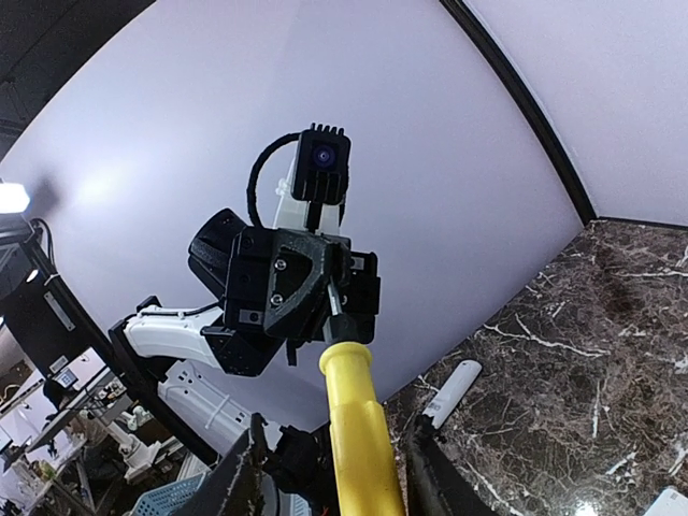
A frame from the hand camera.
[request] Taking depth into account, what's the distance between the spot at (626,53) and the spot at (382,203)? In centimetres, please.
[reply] 50.5 cm.
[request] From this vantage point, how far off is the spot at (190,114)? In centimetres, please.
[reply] 61.1 cm.
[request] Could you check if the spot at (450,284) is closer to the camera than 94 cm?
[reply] Yep.
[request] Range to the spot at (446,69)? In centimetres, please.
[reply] 64.6 cm.
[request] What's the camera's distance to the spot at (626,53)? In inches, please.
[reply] 14.5 in.
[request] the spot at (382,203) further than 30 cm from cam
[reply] Yep.
